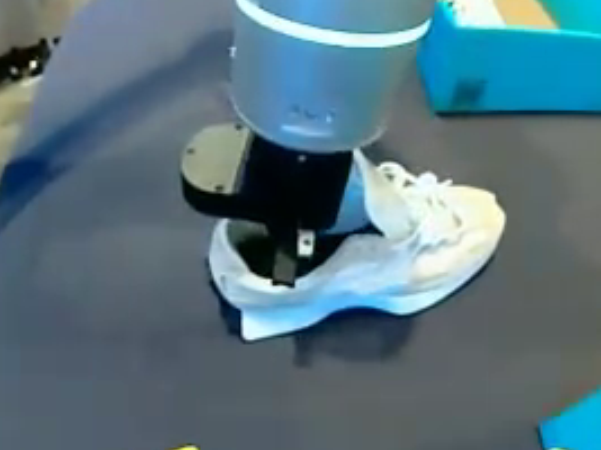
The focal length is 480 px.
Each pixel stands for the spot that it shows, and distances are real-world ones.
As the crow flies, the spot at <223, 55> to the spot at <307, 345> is 49.1 cm.
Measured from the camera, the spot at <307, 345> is 43.8 cm away.
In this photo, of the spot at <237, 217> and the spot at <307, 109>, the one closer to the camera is the spot at <307, 109>.
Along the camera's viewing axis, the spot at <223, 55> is 71.5 cm out.
